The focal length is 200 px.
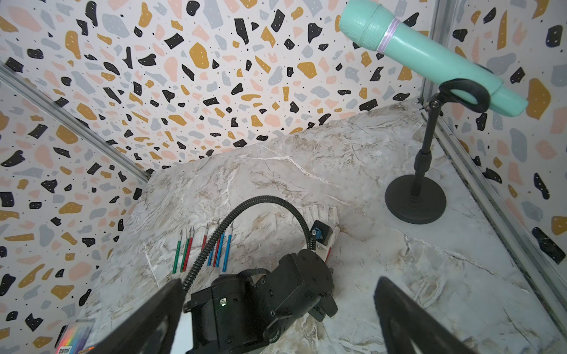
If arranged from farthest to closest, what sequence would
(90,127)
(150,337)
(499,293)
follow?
(90,127) → (499,293) → (150,337)

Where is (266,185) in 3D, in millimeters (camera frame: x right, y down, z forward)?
(-40, 31, 641)

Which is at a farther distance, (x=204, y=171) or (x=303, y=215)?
(x=204, y=171)

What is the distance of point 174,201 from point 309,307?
2.275ft

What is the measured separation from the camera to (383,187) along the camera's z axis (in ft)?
1.632

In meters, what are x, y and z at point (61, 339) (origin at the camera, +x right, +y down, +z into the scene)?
(-0.635, 0.445, 0.577)

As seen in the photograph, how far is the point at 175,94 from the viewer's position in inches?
26.50

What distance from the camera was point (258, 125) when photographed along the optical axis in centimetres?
75.7

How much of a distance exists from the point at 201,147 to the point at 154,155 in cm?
22.6

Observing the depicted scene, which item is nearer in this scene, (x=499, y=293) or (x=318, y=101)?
(x=499, y=293)

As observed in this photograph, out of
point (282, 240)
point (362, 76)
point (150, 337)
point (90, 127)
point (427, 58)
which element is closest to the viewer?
point (150, 337)

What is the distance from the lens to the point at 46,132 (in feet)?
2.234

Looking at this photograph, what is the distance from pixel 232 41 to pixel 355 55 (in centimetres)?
34.9

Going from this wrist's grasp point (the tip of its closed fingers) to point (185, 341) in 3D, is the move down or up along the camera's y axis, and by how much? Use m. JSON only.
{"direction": "down", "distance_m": 0.112}

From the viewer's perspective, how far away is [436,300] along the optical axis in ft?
1.136

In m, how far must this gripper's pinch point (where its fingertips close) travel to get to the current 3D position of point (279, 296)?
0.166

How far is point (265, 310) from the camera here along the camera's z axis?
0.247 meters

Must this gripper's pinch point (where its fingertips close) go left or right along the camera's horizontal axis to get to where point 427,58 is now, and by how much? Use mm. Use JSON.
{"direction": "right", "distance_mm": 176}

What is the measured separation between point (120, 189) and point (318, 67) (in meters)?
0.929

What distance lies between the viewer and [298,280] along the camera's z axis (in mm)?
227

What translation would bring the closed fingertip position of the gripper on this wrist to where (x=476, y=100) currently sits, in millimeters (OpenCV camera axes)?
(229, -132, 135)

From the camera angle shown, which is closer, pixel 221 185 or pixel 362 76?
pixel 362 76

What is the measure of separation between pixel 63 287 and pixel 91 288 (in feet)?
0.261

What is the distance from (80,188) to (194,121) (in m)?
0.482

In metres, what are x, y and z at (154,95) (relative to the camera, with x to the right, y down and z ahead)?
(-0.425, -0.254, 0.676)

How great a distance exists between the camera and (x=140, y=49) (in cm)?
57.4

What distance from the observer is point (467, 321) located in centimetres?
31.9
